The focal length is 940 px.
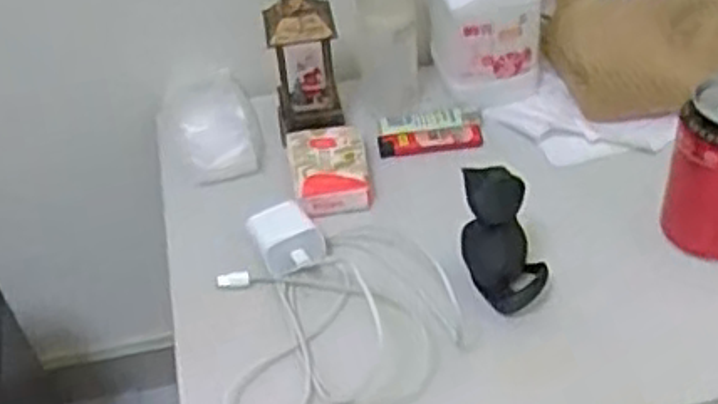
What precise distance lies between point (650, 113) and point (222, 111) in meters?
0.34

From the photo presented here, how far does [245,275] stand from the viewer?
2.116 ft

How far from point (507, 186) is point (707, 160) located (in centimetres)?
13.0

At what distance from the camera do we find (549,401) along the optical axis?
570 mm

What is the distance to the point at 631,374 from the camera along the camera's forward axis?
580mm

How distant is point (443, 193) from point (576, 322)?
0.12m

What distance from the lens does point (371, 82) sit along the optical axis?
2.509 feet

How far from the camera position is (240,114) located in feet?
2.48

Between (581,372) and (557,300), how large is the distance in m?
0.06

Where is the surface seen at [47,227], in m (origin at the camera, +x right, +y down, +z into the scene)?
(-0.305, 0.025, 0.918)

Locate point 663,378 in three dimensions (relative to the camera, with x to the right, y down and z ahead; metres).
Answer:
(0.183, 0.106, 0.574)

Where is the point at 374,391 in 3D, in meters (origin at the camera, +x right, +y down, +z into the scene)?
(0.009, 0.113, 0.565)

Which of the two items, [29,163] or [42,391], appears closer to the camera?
[29,163]

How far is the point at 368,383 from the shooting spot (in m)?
0.56

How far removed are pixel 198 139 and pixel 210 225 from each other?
8.0 cm

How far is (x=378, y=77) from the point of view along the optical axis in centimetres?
75.7

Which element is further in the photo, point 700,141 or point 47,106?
point 47,106

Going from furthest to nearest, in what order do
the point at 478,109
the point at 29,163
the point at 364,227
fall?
the point at 29,163
the point at 478,109
the point at 364,227

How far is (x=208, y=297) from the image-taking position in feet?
2.09

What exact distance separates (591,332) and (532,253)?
0.210 feet

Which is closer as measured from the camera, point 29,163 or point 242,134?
point 242,134

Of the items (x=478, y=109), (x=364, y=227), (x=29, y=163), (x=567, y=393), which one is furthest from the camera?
(x=29, y=163)

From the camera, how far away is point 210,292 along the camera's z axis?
2.103ft
